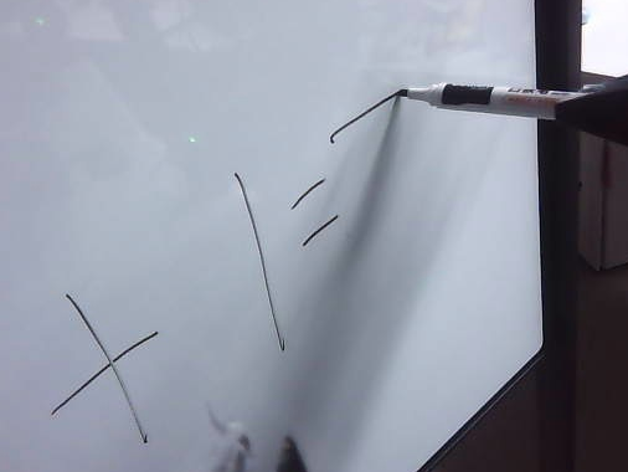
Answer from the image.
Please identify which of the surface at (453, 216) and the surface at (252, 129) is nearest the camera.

The surface at (252, 129)

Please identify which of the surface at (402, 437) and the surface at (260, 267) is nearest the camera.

The surface at (260, 267)

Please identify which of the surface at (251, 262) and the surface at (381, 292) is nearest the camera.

The surface at (251, 262)

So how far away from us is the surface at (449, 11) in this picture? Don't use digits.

Three hundred fifty-five millimetres

